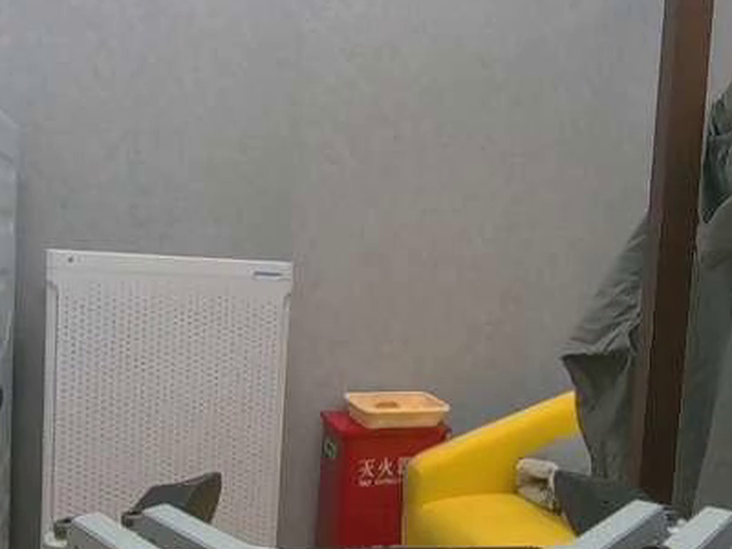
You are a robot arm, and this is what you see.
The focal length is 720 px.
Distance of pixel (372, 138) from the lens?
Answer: It's roughly 88.7 in from the lens.
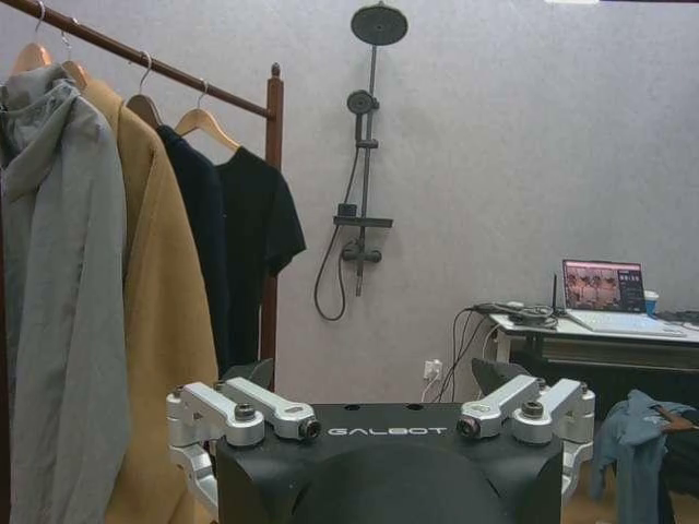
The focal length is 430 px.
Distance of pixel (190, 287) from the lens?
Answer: It's roughly 25.7 in from the lens.
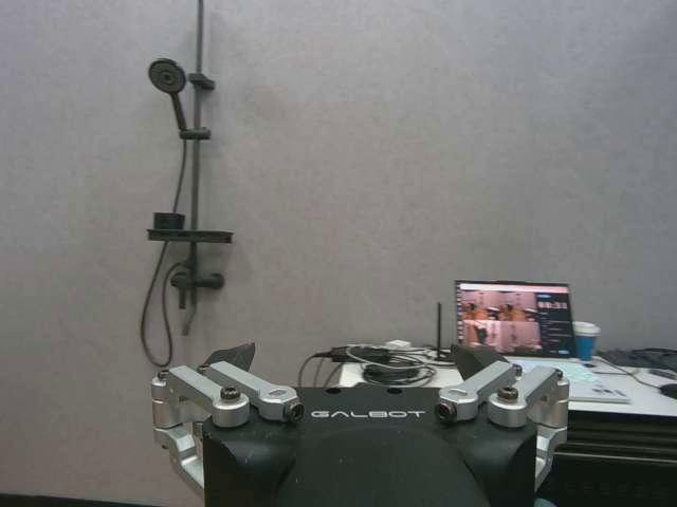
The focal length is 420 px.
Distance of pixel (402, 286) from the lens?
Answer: It's roughly 57.6 in from the lens.
